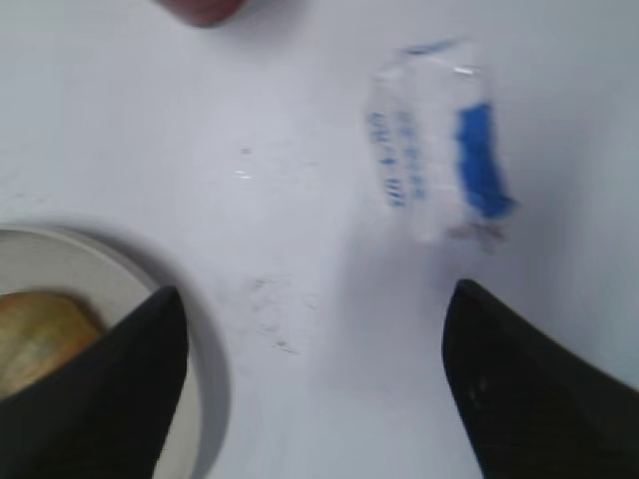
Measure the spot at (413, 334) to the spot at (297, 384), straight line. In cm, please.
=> 7.5 cm
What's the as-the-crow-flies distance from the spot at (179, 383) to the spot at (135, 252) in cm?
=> 19.3 cm
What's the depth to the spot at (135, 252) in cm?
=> 29.1 cm
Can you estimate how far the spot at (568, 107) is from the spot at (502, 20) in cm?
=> 5.7 cm
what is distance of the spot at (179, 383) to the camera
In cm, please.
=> 11.5 cm
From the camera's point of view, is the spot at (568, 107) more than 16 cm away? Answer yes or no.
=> yes
